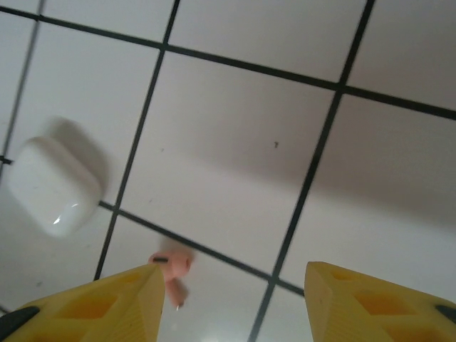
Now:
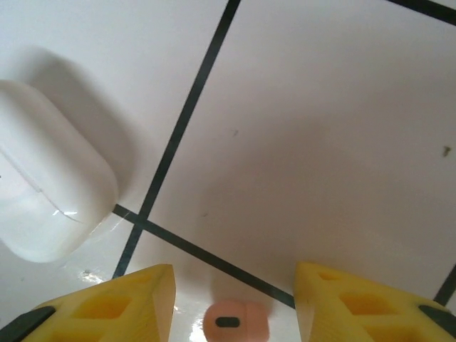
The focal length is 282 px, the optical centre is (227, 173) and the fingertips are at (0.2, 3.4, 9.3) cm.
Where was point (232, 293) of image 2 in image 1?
[170, 247]
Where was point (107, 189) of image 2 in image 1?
[95, 192]
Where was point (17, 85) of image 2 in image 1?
[45, 138]
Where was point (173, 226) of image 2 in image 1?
[134, 210]
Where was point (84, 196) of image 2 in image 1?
[82, 197]
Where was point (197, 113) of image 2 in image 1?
[141, 141]
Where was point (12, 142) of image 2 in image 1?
[42, 169]
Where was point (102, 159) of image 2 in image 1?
[90, 175]
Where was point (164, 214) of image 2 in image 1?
[129, 203]
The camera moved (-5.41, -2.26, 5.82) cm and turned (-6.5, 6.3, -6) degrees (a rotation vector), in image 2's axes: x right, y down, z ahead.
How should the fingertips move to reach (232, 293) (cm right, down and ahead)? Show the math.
In image 1: (170, 247)
Lens distortion: small
Without the rotation = (170, 247) rotated by (6.5, -6.3, 6) degrees = (133, 207)
Shift in x = 133 - 232 = -99 px
Pixels from centre = 133 - 227 = -94 px
Depth = (focal length × move right - pixels from centre × move ahead) / shift = (282 × (-5.41) - (-94) × 5.82) / (-99) = (-1525.62 - (-547.08)) / (-99) = -978.54 / (-99) = 9.9 cm
Right of the camera = (x - centre x) × depth / focal length = (232 - 227) × 9.9 / 282 = 0.2 cm
Down from the camera = (y - centre y) × depth / focal length = (293 - 173) × 9.9 / 282 = 4.2 cm
From the fingertips = (right, down, depth) - fingertips = (0.2, 4.2, 9.9) - (0.2, 3.4, 9.3) = (0.0, 0.8, 0.6) cm
Would closing now pinch that exact spot? yes
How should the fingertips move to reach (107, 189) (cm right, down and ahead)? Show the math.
In image 1: (95, 192)
Lens distortion: small
Without the rotation = (95, 192) rotated by (6.5, -6.3, 6) degrees = (55, 144)
Shift in x = 55 - 107 = -52 px
Pixels from centre = 55 - 227 = -172 px
Depth = (focal length × move right - pixels from centre × move ahead) / shift = (282 × (-5.41) - (-172) × 5.82) / (-52) = (-1525.62 - (-1001.04)) / (-52) = -524.58 / (-52) = 10.1 cm
Right of the camera = (x - centre x) × depth / focal length = (107 - 227) × 10.1 / 282 = -4.3 cm
Down from the camera = (y - centre y) × depth / focal length = (189 - 173) × 10.1 / 282 = 0.6 cm
From the fingertips = (right, down, depth) - fingertips = (-4.3, 0.6, 10.1) - (0.2, 3.4, 9.3) = (-4.5, -2.8, 0.8) cm
Would closing now pinch that exact spot? no
